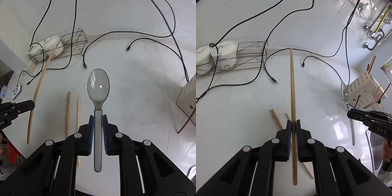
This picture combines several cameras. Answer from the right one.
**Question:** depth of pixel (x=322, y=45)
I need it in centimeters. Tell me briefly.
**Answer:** Close to 42.0 cm.

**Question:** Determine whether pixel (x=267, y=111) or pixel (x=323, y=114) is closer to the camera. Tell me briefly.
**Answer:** Looks like pixel (x=267, y=111).

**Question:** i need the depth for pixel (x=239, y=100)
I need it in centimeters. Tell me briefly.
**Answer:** I'd say 23.7 cm.

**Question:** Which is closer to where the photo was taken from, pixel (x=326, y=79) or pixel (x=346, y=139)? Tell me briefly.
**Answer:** Pixel (x=346, y=139) is in front.

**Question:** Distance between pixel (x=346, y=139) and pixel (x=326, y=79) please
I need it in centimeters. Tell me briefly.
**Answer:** Roughly 28.6 cm in a straight line.

